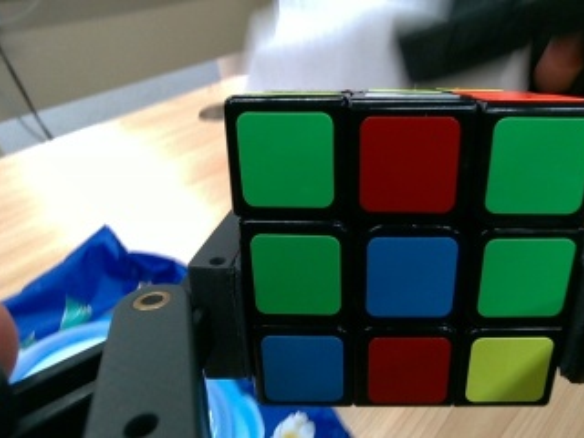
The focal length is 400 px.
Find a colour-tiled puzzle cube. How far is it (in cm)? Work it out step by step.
Position in the image: (413, 192)
Endpoints: (239, 247), (581, 247)
Size in pixels = 581 - 239 = 342 px
Actual size ~ 5.8 cm
Depth = focal length * actual size / size in pixels = 400 * 5.8 / 342 = 6.8 cm
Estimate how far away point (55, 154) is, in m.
0.39
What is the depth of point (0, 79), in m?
1.21
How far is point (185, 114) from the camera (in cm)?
44.9
